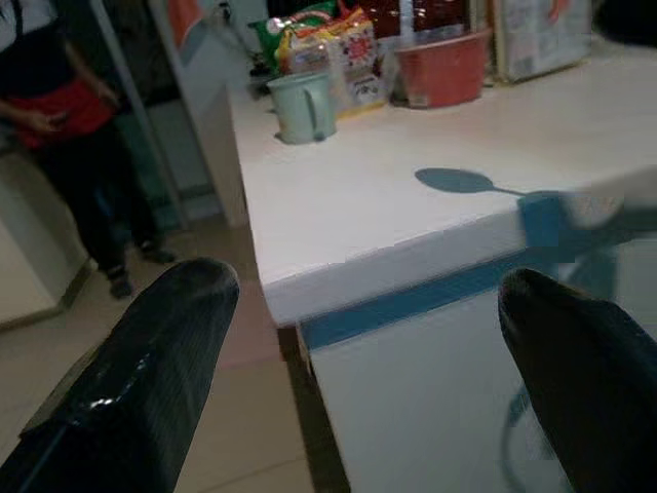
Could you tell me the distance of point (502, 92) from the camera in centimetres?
55.2

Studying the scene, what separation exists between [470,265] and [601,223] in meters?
0.102

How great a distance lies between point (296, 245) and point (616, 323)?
0.225m

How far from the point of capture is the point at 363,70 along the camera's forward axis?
60.9cm

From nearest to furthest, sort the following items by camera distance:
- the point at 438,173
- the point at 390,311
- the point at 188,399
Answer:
the point at 188,399
the point at 390,311
the point at 438,173

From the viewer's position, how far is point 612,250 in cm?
32.1

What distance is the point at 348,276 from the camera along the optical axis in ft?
0.833

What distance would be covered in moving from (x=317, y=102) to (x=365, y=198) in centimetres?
22.9

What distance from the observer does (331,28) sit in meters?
0.598

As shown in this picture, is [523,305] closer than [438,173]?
Yes

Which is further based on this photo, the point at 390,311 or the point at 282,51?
the point at 282,51

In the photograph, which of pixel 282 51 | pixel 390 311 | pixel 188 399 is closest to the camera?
pixel 188 399

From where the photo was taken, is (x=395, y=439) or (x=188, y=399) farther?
(x=395, y=439)

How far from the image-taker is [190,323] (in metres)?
0.076

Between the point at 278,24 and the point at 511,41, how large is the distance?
0.342 m

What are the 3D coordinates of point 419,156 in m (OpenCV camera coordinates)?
(0.081, -0.086, 0.393)

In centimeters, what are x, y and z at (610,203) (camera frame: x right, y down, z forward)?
(18.8, -3.0, 28.1)

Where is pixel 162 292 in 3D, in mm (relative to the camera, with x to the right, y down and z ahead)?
(-32, 8, 78)

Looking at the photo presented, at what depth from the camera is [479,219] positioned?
0.263 meters

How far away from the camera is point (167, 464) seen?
0.224ft

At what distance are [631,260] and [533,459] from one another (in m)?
0.232

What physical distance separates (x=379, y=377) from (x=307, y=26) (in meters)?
0.538

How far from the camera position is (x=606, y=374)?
0.212 ft
